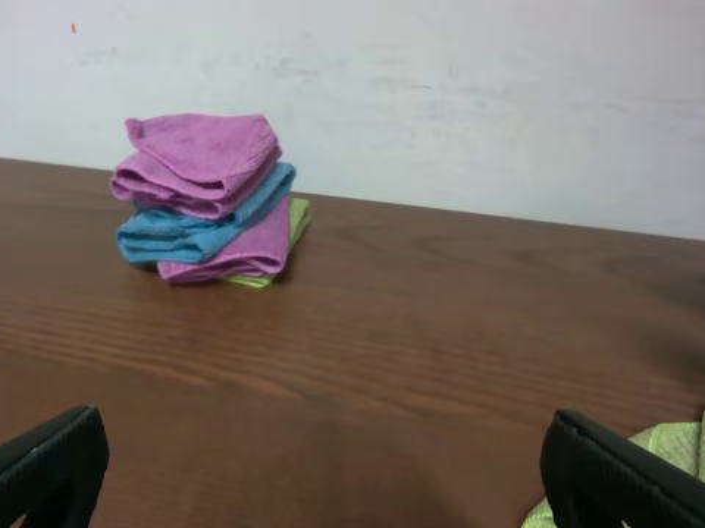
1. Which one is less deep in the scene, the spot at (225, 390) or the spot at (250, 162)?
The spot at (225, 390)
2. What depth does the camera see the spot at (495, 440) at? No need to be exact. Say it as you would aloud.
Three hundred twelve millimetres
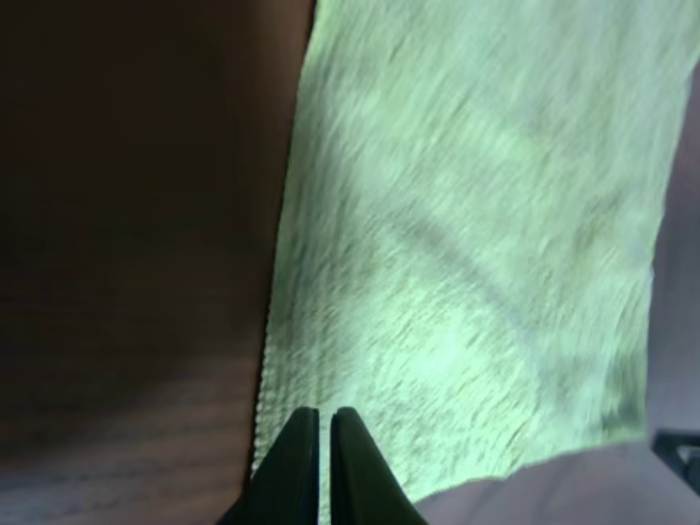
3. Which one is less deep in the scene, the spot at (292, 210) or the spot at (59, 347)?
The spot at (59, 347)
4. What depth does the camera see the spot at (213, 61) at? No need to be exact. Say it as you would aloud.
One hundred one millimetres
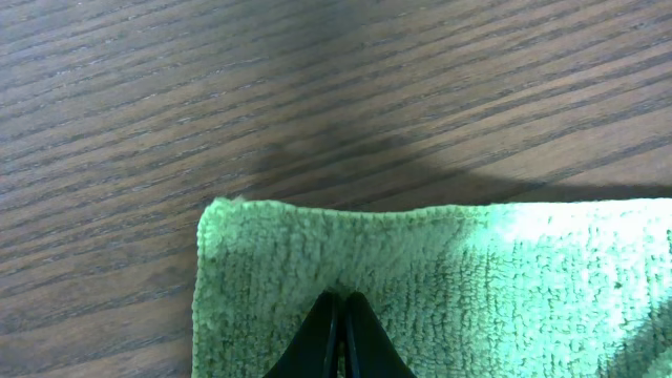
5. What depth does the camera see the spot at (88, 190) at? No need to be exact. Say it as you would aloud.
One hundred eight millimetres
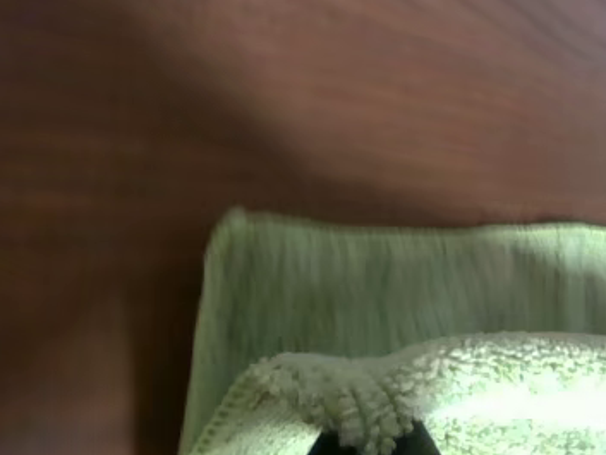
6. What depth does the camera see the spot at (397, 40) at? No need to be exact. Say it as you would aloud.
One hundred eighty-four millimetres
